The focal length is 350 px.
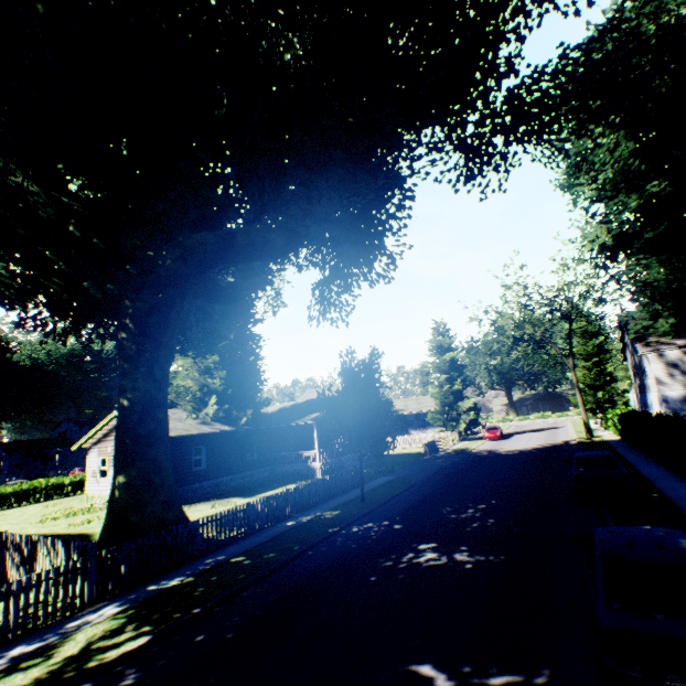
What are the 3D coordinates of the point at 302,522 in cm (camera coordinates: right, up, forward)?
(-175, -769, 1519)

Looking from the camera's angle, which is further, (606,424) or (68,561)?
(606,424)

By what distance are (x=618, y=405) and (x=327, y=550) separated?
46921 mm

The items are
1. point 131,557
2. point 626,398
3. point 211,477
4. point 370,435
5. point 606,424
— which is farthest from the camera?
point 626,398

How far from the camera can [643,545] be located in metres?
5.64

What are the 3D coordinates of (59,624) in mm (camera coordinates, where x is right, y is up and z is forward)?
(-6868, -6799, 8543)

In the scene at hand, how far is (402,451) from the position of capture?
4084 cm

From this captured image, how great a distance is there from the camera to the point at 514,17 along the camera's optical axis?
13747 mm

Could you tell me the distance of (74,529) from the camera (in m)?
19.3

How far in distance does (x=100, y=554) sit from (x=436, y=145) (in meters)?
19.9

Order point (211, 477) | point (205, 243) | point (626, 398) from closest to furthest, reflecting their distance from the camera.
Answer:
1. point (205, 243)
2. point (211, 477)
3. point (626, 398)

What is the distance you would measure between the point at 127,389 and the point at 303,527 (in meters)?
8.65

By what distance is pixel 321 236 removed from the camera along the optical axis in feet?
48.5

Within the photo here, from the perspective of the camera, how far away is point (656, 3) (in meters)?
13.5

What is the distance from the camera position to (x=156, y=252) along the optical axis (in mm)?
14438

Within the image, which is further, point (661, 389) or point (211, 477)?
point (661, 389)

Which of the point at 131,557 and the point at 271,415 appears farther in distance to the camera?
the point at 271,415

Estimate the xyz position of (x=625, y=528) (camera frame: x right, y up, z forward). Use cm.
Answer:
(511, -336, 640)

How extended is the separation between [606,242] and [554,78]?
21.4m

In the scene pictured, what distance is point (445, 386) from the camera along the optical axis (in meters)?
45.1

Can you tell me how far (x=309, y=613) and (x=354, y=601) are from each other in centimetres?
106

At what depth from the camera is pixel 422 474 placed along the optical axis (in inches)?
938

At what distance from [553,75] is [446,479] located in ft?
65.7
